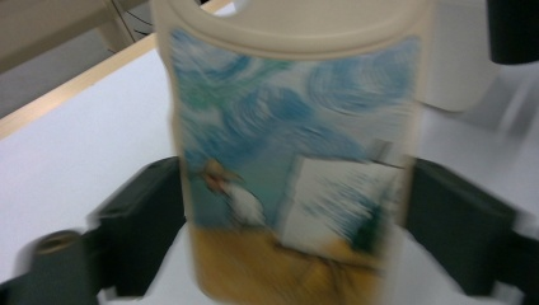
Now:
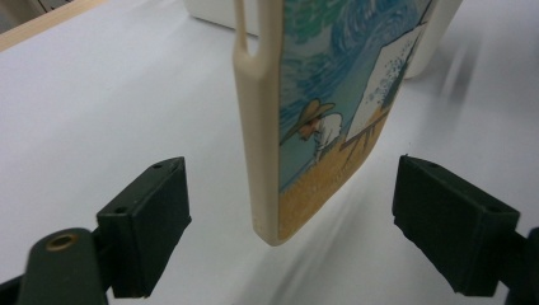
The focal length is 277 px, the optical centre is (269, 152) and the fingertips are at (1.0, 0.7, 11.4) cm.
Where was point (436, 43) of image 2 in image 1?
[494, 74]
